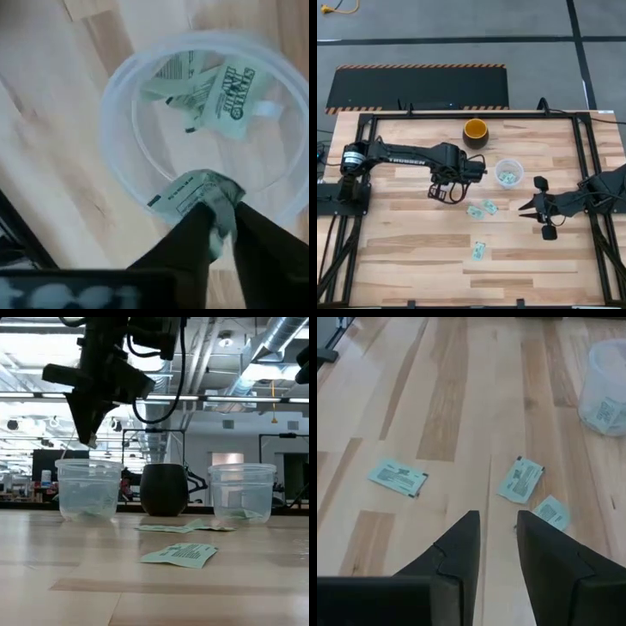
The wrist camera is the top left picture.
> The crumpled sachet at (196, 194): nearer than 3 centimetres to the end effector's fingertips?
yes
